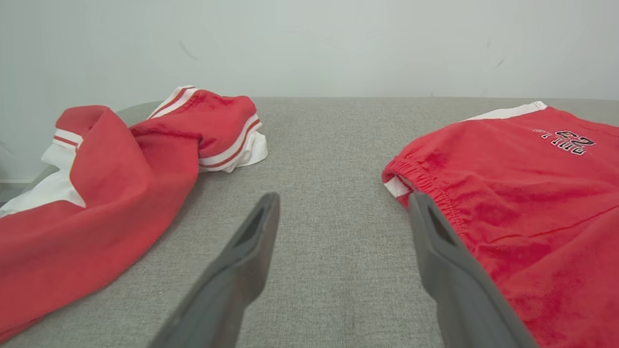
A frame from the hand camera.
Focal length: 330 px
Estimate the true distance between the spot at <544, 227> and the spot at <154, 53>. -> approx. 62.4 centimetres
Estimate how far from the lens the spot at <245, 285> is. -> approx. 8.1 centimetres
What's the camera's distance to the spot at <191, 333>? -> approx. 6.5 centimetres
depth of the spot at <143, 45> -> approx. 58.0 centimetres
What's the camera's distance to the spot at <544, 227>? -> approx. 22.4 centimetres
